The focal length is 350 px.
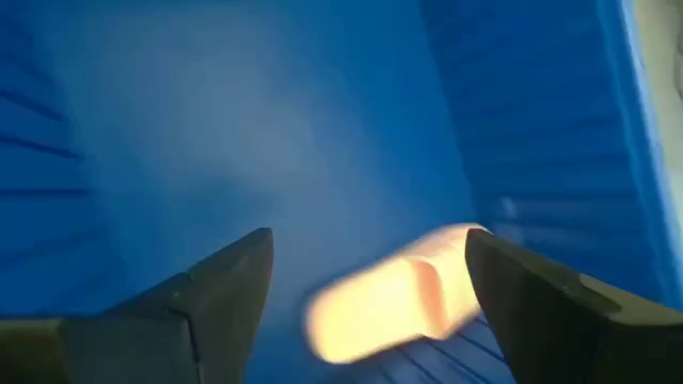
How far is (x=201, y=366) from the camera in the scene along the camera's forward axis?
6.0 centimetres

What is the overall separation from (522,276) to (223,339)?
0.07 meters

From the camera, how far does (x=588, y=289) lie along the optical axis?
0.07 metres

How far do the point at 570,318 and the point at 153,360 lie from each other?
73 mm

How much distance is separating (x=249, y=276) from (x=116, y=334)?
1.67 inches

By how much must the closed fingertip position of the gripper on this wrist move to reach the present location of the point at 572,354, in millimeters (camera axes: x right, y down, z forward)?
(35, 13, -43)

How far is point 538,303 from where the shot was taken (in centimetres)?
7.5

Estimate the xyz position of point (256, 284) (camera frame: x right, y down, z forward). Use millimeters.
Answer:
(-21, 24, 87)

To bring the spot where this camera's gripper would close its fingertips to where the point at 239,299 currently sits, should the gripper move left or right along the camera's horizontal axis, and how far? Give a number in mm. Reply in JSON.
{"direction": "left", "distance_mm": 33}

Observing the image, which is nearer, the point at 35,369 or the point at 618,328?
the point at 35,369

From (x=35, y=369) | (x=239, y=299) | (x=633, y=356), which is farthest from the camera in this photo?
(x=239, y=299)

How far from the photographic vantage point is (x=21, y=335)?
3.3cm

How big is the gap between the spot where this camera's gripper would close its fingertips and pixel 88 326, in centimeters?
8.3

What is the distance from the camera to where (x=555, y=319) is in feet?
0.23

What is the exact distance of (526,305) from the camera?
0.08 m

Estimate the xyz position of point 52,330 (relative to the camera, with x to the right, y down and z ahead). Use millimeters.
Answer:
(-28, 13, 33)

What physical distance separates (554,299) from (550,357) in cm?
1.3

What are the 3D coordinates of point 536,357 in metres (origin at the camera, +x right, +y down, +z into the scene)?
(0.044, 0.037, 0.076)

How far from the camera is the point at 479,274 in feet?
0.32

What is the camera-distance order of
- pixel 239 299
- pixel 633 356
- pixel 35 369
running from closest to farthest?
pixel 35 369
pixel 633 356
pixel 239 299

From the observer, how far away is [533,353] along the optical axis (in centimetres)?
7.7

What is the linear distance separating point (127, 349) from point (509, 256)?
0.266 feet

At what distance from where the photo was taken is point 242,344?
3.16 inches

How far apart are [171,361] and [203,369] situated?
0.01 m

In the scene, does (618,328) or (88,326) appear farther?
(618,328)

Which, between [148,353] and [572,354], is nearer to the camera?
[148,353]
